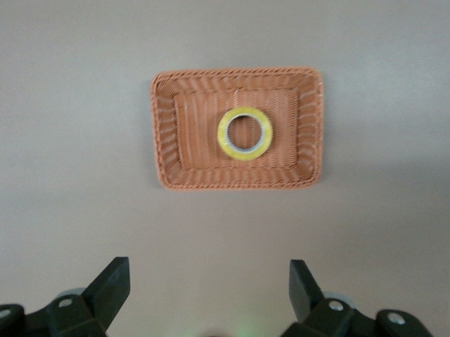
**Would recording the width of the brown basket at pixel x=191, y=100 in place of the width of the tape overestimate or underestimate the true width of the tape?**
Overestimate.

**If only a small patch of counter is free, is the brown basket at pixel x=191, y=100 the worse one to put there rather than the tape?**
Yes.

